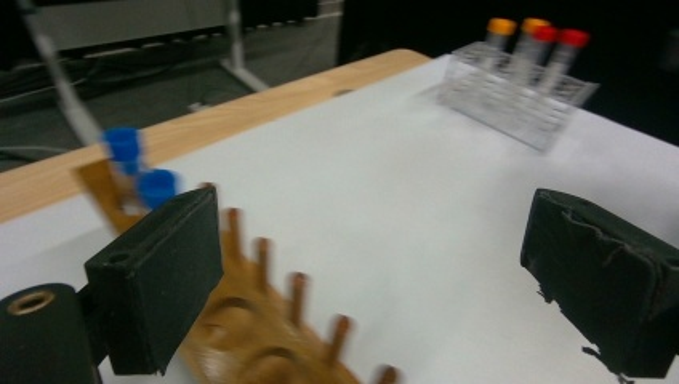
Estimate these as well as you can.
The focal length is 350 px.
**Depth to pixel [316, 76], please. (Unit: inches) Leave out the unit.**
21.9

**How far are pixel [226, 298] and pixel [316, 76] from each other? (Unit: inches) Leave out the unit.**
18.5

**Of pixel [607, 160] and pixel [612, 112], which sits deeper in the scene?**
pixel [612, 112]

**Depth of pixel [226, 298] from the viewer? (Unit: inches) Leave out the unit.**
5.9

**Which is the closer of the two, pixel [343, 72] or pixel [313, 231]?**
pixel [313, 231]

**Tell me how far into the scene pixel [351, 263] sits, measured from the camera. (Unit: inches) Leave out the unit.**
10.8

